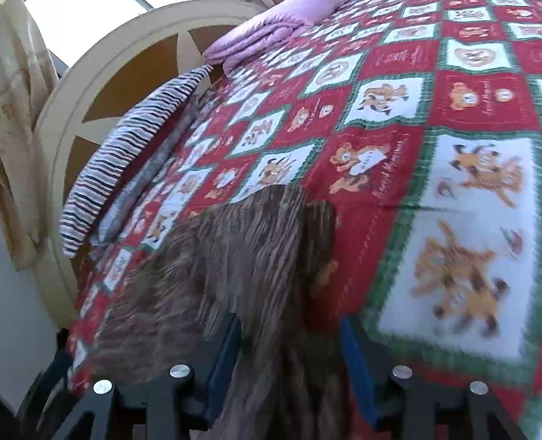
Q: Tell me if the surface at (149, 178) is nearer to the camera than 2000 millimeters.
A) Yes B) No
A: A
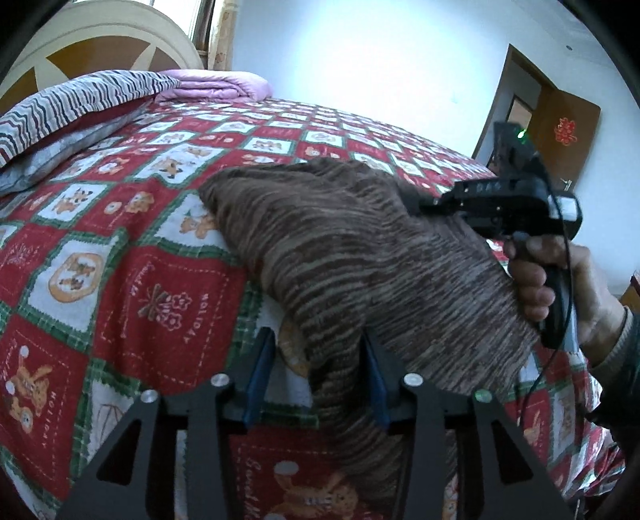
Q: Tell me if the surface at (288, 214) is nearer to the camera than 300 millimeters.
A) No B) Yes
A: B
